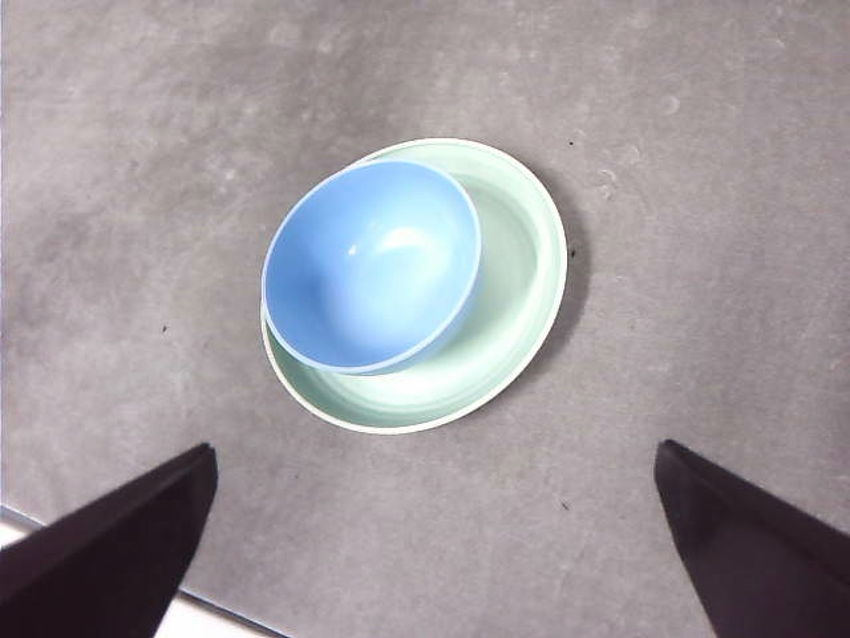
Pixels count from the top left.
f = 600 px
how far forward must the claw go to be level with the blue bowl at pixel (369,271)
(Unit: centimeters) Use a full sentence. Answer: Only counting the approach direction, the blue bowl at pixel (369,271) is forward of the fingertip plane by 28.3 centimeters.
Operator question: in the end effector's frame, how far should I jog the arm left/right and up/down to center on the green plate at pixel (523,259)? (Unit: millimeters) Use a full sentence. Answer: The in-plane displacement from the gripper axis to the green plate at pixel (523,259) amounts to 55 millimeters right and 29 millimeters down.
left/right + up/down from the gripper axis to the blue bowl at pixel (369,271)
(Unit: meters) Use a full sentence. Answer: The sideways and vertical offset from the gripper's axis to the blue bowl at pixel (369,271) is 0.045 meters left and 0.045 meters down.
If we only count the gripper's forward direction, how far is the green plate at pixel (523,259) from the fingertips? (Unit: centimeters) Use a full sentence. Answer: Along where the gripper points, the separation between its tips and the green plate at pixel (523,259) is 25.6 centimeters.
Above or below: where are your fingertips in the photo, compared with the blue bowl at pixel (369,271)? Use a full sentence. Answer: The fingertips appear below the blue bowl at pixel (369,271) in the photo.
